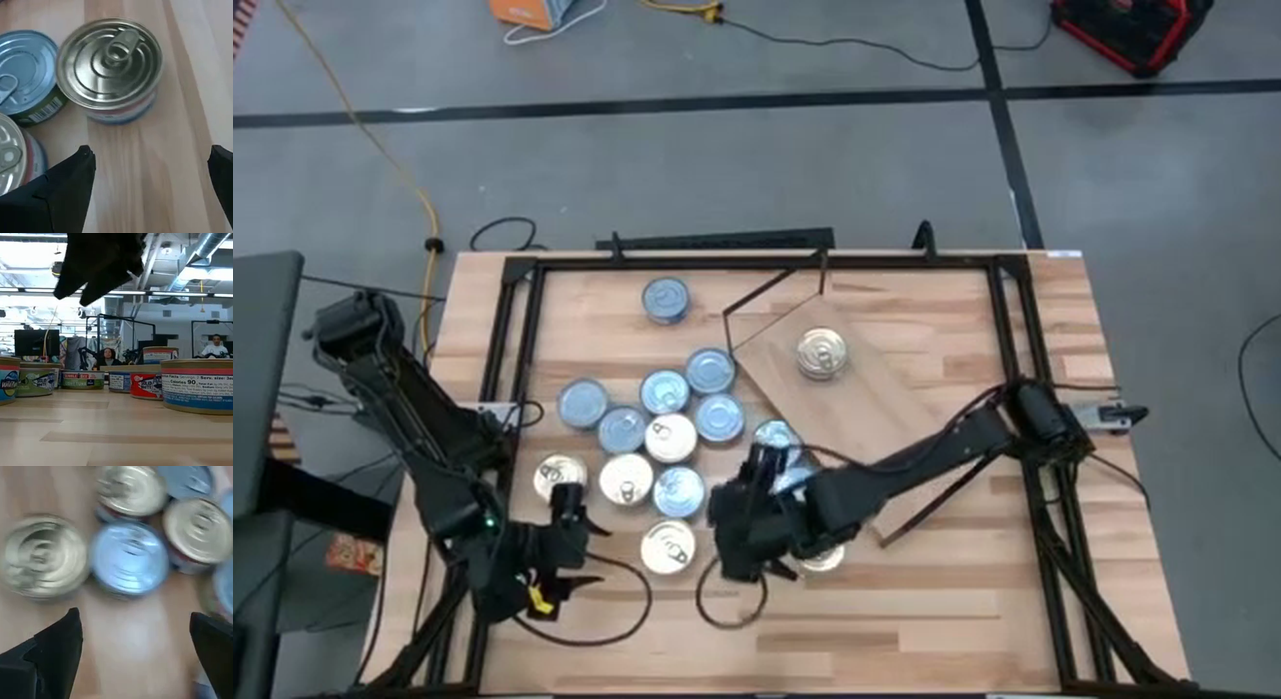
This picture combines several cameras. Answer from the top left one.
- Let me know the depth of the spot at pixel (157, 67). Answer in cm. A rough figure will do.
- It's about 16 cm away.
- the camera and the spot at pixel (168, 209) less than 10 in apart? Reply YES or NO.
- YES.
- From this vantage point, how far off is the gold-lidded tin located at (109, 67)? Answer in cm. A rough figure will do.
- 17 cm, roughly.
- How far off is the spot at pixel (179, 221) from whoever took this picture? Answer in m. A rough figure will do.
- It's about 0.16 m away.
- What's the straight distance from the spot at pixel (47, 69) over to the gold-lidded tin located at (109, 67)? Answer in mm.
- Approximately 57 mm.
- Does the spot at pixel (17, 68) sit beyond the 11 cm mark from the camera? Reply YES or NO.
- YES.
